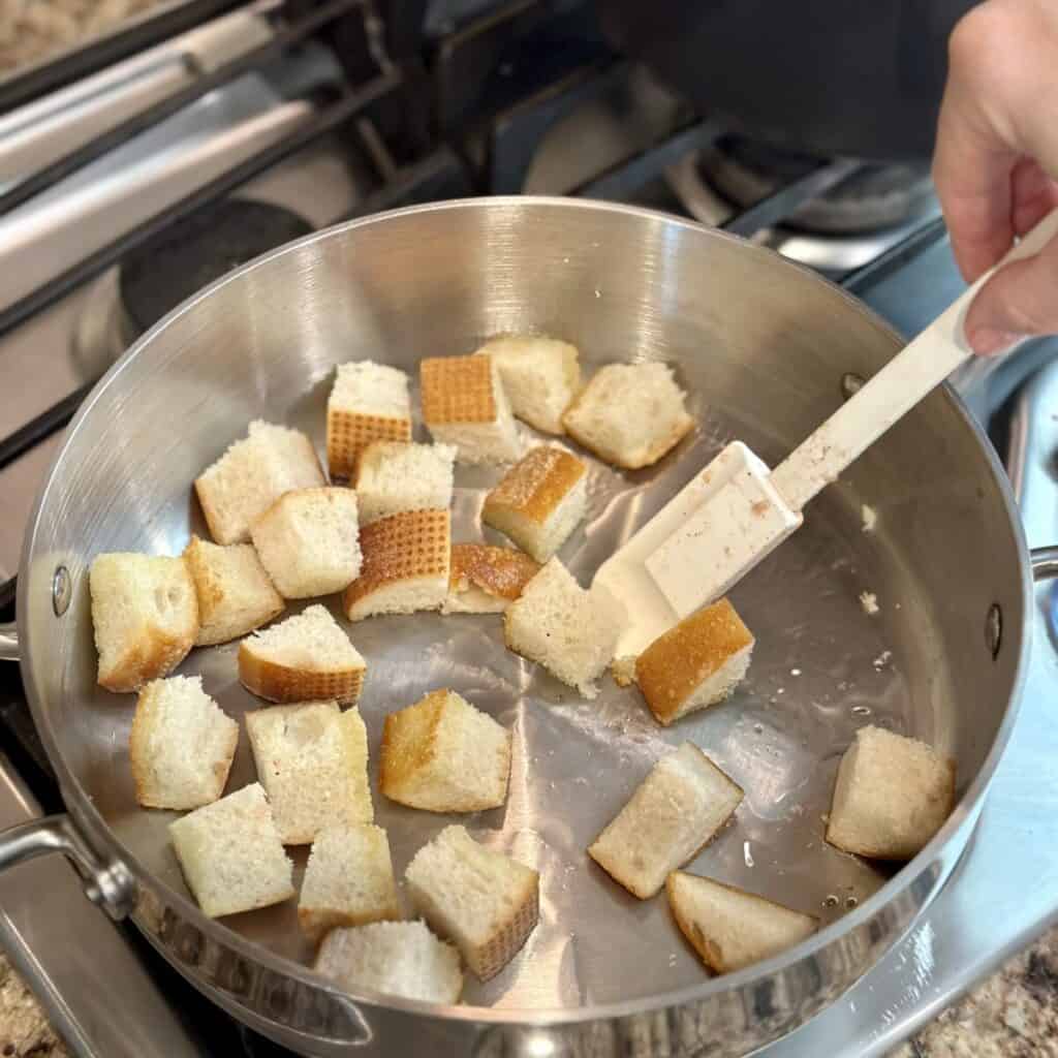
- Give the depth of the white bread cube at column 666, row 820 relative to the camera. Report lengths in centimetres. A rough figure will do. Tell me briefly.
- Roughly 55 cm from the viewpoint.
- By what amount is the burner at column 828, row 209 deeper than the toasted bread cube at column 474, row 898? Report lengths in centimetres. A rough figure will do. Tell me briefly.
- 19 cm more distance.
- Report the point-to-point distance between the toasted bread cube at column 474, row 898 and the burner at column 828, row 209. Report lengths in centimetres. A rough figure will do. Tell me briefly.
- Roughly 33 cm.
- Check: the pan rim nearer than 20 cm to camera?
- No
